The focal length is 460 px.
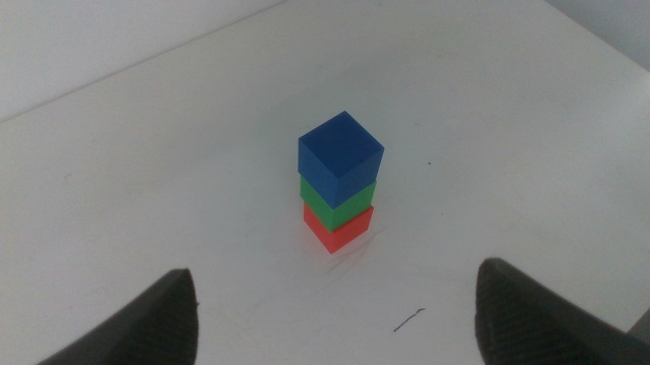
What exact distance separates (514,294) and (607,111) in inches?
24.36

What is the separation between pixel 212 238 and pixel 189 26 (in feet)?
1.03

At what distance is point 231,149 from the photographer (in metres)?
0.57

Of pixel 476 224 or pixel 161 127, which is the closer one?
pixel 476 224

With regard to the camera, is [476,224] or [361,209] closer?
[361,209]

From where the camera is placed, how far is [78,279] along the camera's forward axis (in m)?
0.47

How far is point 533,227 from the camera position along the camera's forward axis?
50.8 cm

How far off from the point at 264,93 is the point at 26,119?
30.1cm

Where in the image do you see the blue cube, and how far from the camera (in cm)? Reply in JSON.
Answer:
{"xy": [340, 153], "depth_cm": 36.9}

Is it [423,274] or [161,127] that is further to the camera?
[161,127]

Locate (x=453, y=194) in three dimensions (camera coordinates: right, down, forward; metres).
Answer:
(0.150, 0.013, 0.536)

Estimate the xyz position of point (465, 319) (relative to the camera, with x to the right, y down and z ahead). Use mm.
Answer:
(137, 133, 448)

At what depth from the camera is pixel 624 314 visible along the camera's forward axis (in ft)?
1.49

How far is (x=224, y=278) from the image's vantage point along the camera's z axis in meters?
0.47

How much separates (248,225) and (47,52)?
0.32m

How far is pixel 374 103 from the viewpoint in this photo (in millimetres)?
627

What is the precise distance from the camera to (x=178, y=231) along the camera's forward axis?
49.7cm

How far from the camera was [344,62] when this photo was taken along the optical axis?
26.53 inches
